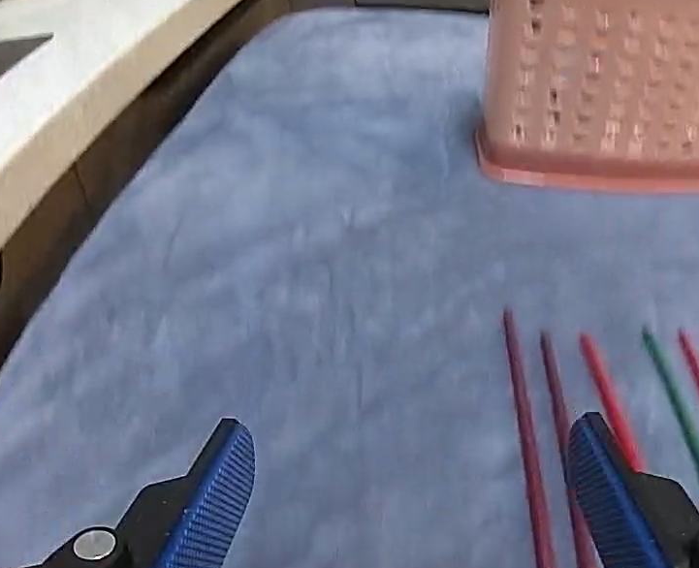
camera-to-spot at pixel (685, 129) distance	32 cm
more distant of the spot at pixel (212, 228) / the spot at pixel (270, 362)	The spot at pixel (212, 228)
camera-to-spot at pixel (359, 30) distance	54 cm
camera-nearest of the spot at pixel (525, 157) and the spot at pixel (122, 392)	The spot at pixel (122, 392)
the spot at pixel (478, 233) range from camera	33 cm
spatial distance the spot at pixel (478, 233) to the spot at pixel (359, 30)	31 cm
